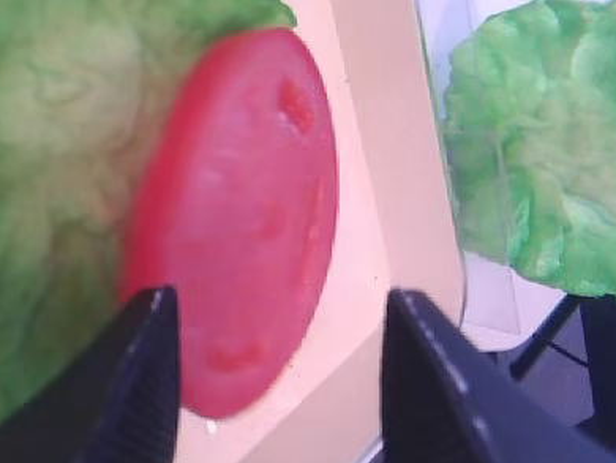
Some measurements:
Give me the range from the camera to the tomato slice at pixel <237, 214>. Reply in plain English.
Roughly 15.7 centimeters.
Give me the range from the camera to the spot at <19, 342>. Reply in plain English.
Roughly 15.0 centimeters.
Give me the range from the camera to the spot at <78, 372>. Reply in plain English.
Roughly 9.2 centimeters.
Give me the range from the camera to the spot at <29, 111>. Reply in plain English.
Roughly 14.3 centimeters.
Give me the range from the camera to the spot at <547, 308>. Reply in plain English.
Roughly 37.2 centimeters.
